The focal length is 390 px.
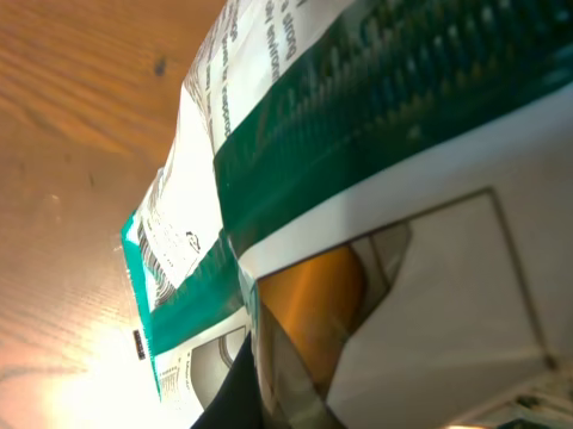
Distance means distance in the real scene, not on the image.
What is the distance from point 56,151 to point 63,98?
1.82 inches

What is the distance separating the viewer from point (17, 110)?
325 millimetres

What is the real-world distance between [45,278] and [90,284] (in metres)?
0.037

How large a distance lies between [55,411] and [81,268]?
0.121 metres

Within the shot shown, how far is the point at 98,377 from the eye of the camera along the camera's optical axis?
12.70 inches

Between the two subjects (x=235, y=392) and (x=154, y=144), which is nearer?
(x=235, y=392)

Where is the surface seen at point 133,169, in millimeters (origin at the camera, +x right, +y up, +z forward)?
(-130, 38, 328)

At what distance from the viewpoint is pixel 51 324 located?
1.057ft

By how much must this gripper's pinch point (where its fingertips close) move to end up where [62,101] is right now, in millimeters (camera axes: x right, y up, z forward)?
(-190, 130, 232)

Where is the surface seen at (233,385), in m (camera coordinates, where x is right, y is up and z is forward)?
(-0.009, -0.030, 0.067)

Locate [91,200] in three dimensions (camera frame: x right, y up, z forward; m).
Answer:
(-0.165, 0.012, 0.326)

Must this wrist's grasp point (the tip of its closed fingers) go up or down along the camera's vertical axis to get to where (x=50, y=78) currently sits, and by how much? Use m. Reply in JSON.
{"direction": "up", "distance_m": 0.151}

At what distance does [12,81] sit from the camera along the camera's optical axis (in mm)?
325

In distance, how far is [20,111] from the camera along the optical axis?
1.067ft

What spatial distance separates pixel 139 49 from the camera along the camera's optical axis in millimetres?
330

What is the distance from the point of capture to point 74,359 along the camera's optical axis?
0.322m

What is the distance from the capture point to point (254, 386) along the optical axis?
0.066 meters

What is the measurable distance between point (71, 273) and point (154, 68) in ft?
0.617

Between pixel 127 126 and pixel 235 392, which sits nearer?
pixel 235 392

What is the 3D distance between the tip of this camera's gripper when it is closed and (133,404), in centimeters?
28.9

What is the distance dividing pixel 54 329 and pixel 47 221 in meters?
0.091

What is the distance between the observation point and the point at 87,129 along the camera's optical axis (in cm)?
32.7

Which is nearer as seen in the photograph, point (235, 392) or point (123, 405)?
point (235, 392)

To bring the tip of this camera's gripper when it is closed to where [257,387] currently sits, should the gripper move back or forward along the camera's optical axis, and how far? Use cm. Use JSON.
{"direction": "back", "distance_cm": 2.9}

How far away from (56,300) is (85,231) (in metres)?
0.062
